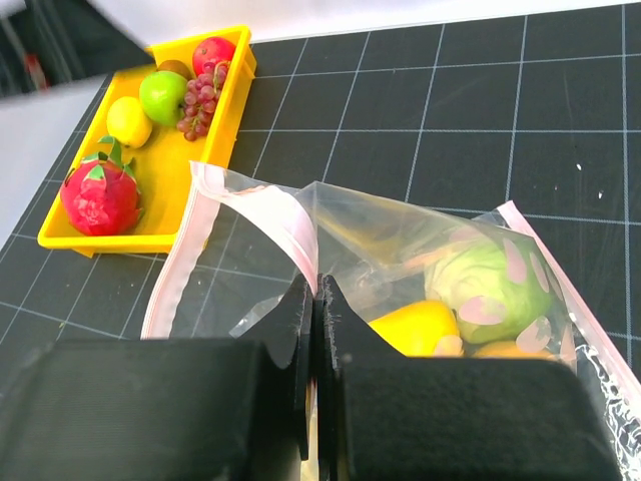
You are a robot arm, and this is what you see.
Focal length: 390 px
### If the dragon fruit at (98, 190) were exchanged with the red apple, would the dragon fruit at (98, 190) have to travel rightward in the camera's view?
yes

### Suppose this picture is shown in a mirrored, selfie-style preview. Does the dragon fruit at (98, 190) appear on the right or left side of the red apple?
right

### Swinging the camera to the right, is the green fruit at (163, 89) lost from view later or earlier than the middle of the current shot?
earlier

### Would the green fruit at (163, 89) be cut away before the middle if you cropped the photo bit by bit from its right side?
no

